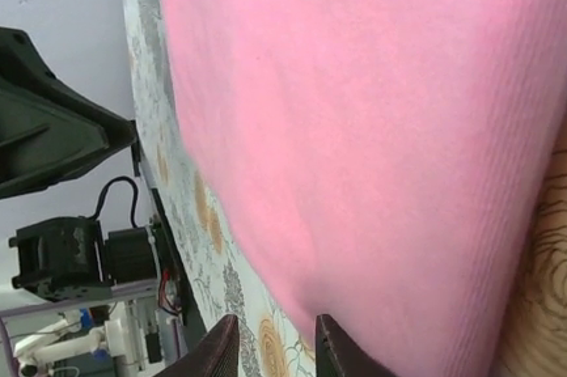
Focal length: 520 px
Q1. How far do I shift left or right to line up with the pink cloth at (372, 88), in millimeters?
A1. 18 millimeters to the right

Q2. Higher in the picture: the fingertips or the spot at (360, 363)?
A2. the fingertips

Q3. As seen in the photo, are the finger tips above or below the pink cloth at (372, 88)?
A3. below

